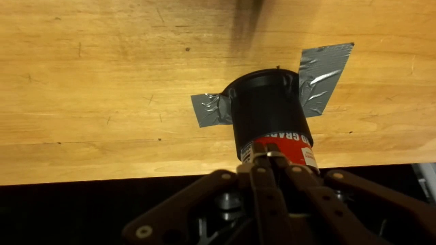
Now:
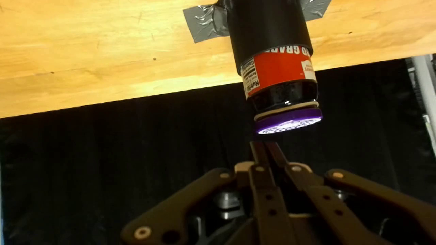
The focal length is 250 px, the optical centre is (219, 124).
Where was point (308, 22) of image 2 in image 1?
[308, 118]
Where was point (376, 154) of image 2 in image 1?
out of view
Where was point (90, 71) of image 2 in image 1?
[96, 145]
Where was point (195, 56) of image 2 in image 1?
[199, 141]
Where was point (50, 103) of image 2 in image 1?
[48, 175]
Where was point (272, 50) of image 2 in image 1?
[272, 135]
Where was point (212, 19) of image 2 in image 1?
[217, 106]
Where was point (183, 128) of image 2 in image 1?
hidden
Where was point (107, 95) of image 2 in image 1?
[107, 172]
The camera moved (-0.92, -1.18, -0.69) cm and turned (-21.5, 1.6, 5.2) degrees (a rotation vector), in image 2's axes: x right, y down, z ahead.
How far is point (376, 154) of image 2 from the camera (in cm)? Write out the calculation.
Match in image 1: out of view, so can't triangulate
Depth ≈ 81.6 cm
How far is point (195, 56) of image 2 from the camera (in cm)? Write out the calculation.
Match in image 1: (199, 141)
Lens distortion: small
With the camera's turn undone = (199, 141) rotated by (21.5, -1.6, -5.2) degrees = (188, 47)
Parallax in y = 47 − 56 = -9 px, too small to triangulate
Depth ≈ 36.5 cm
